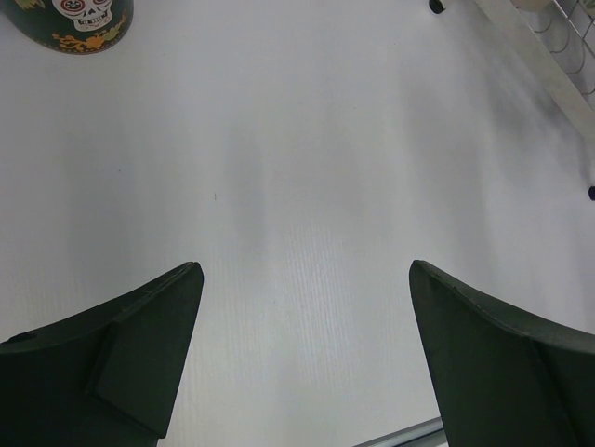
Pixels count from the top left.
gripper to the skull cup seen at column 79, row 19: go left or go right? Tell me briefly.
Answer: Should be left.
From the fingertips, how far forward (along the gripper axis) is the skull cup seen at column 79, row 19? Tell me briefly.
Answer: Approx. 0.205 metres.
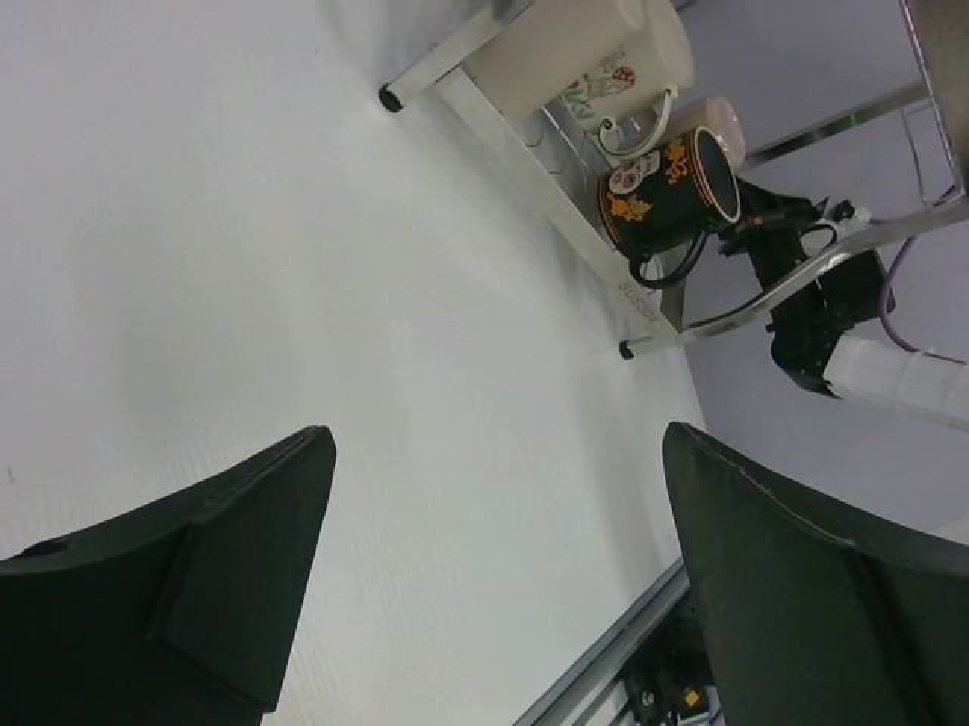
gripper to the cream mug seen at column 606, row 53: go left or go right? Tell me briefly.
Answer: Should be right.
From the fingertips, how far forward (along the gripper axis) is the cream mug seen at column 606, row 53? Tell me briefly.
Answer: Approx. 0.425 metres.
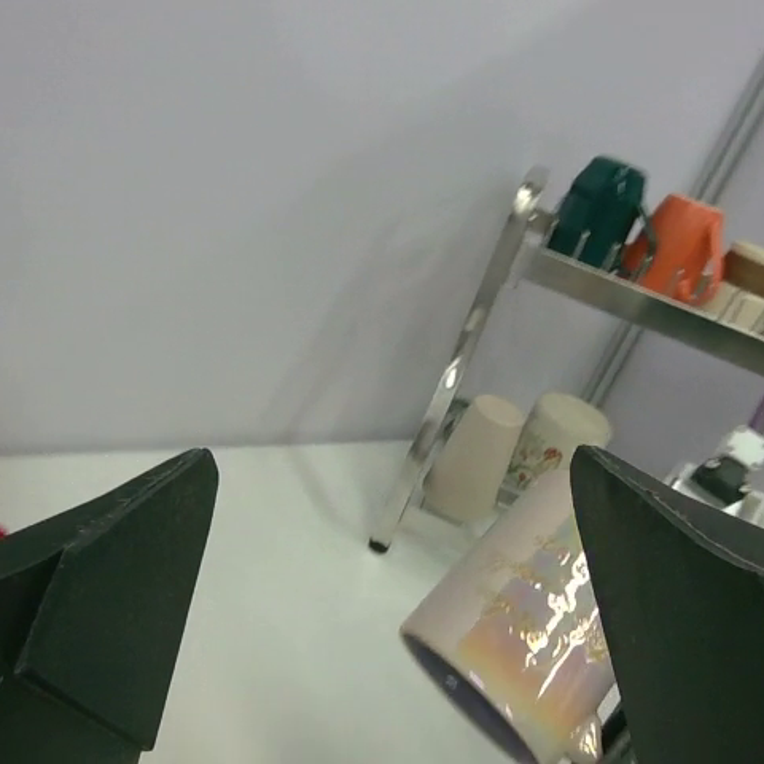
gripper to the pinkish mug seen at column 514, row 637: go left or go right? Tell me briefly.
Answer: Should be right.
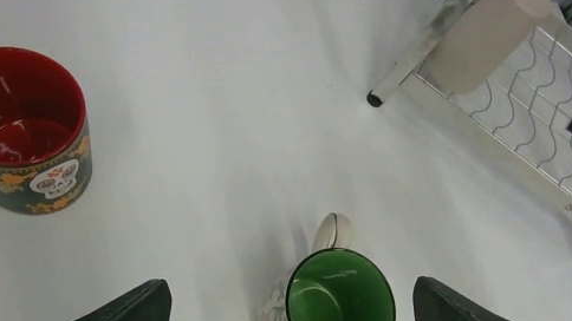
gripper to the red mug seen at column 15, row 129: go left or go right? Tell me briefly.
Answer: Should be left.
